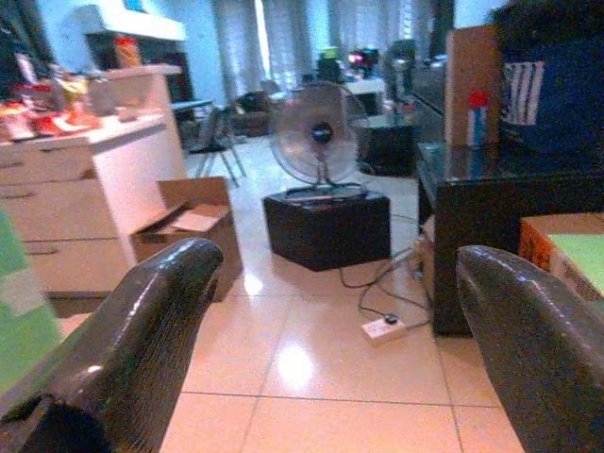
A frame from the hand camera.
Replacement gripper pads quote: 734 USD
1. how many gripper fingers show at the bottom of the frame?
Two
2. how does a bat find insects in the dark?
Most insect-eating bats use echolocation, making high-pitched calls and listening for the echoes.
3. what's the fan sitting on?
The fan is on top of a low black stand.
4. From the camera's viewpoint, is the point at (523, 436) closer in than the power strip at (382, 327)? (Y/N)
Y
5. Does the open cardboard box at (189, 221) sit beyond the 300 cm mark from the camera? (Y/N)
N
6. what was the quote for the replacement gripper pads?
734 USD
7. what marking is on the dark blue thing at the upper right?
It has a patch of white or light stripes on it.
8. Say the depth of the point at (316, 414). Answer in centimeters.
96.6 cm from the camera.
